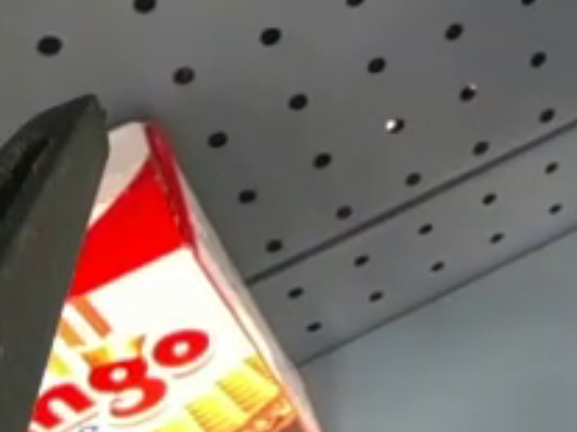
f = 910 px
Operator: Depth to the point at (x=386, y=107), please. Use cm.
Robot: 26 cm.
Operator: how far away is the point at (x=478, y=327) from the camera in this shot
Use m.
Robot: 0.32 m.
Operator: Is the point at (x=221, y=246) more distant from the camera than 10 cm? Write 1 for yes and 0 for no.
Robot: 1
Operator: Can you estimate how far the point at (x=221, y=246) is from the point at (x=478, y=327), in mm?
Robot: 104 mm.
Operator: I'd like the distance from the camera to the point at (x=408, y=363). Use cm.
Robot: 32 cm.
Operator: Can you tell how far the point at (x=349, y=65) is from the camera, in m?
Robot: 0.25 m.
